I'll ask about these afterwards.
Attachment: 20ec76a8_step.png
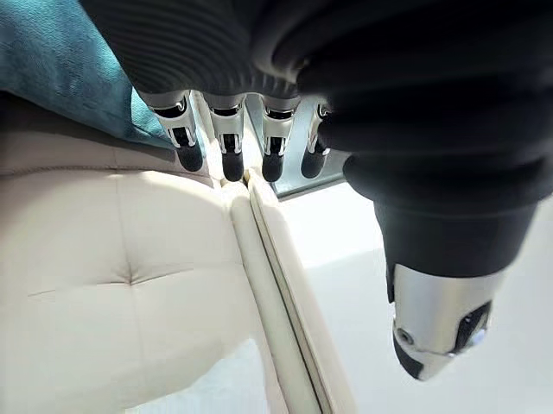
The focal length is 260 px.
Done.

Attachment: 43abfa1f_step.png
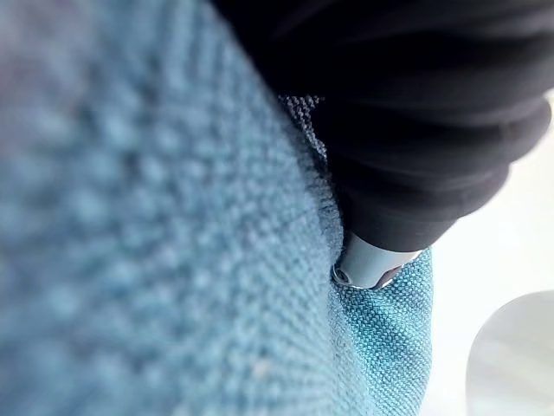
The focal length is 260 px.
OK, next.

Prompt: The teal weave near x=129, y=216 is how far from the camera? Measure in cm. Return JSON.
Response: {"estimate_cm": 3.1}

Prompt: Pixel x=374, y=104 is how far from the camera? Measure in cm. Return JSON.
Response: {"estimate_cm": 6.5}

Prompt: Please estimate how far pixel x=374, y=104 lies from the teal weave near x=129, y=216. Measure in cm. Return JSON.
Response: {"estimate_cm": 6.0}

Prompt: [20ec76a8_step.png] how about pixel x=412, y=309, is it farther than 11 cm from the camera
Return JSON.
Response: {"estimate": false}

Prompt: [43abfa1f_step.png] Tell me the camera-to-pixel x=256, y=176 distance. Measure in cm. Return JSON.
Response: {"estimate_cm": 6.0}

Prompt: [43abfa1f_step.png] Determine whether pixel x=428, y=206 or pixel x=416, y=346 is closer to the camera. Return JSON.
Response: {"estimate": "pixel x=428, y=206"}

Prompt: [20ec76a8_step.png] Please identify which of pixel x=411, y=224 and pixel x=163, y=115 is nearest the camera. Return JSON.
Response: {"estimate": "pixel x=411, y=224"}

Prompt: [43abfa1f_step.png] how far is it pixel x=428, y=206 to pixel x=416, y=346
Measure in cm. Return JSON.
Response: {"estimate_cm": 6.3}

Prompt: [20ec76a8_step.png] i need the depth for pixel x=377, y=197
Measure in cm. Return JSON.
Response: {"estimate_cm": 6.3}

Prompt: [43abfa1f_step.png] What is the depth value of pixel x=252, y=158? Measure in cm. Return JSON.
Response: {"estimate_cm": 6.2}

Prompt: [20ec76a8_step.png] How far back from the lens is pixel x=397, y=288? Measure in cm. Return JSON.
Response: {"estimate_cm": 7.5}

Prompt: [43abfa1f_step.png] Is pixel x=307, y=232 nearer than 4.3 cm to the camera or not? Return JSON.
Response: {"estimate": false}

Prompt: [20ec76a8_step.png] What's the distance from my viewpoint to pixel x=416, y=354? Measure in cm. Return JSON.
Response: {"estimate_cm": 8.0}

